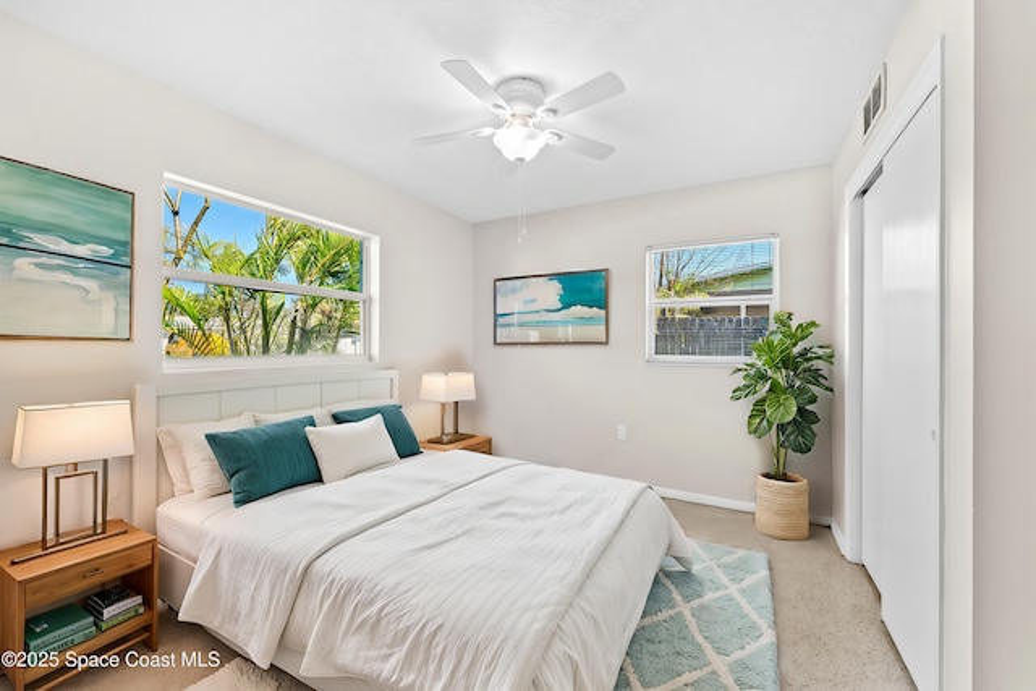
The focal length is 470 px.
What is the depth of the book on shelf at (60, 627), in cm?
186.4
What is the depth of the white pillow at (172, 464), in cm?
236.9
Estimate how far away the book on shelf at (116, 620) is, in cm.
196.0
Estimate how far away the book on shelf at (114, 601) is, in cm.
199.2
